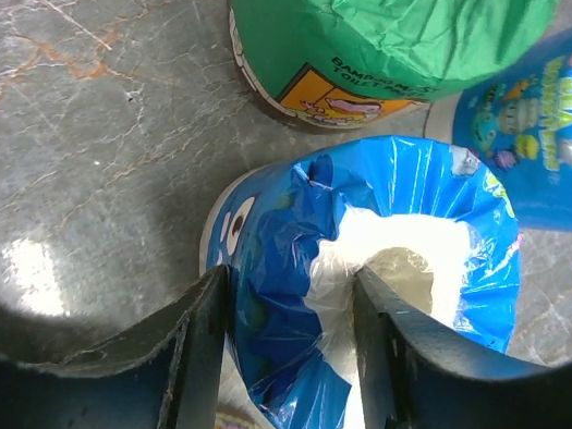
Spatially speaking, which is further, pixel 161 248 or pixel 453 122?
pixel 453 122

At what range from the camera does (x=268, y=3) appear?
0.159 metres

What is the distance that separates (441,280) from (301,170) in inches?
2.42

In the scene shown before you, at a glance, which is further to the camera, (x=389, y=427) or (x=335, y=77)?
(x=335, y=77)

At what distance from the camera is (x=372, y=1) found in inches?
5.18

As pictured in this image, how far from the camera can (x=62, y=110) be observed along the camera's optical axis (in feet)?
0.683

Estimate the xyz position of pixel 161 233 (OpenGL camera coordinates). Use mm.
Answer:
(-65, -10, -224)

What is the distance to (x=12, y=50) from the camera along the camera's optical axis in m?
0.201

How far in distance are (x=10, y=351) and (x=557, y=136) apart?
0.885ft

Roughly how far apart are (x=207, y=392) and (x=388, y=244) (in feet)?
0.230

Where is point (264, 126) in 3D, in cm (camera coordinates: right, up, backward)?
(-1.2, 4.9, -24.2)

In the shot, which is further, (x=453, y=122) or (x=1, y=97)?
(x=453, y=122)

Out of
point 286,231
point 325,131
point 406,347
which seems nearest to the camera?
point 406,347

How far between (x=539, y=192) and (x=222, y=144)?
164 mm

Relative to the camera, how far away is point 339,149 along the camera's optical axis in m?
0.132

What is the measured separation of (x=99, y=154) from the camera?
0.214 m

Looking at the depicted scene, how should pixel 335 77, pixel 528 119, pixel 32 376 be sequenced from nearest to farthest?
pixel 32 376 < pixel 335 77 < pixel 528 119

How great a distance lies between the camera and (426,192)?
13.7 centimetres

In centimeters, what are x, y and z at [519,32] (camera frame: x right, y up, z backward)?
(7.7, 6.0, -13.8)

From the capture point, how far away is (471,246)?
0.472ft

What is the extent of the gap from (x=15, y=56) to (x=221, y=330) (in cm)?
17.0

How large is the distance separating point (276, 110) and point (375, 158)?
12.2 centimetres

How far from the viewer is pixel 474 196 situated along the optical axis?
0.142m
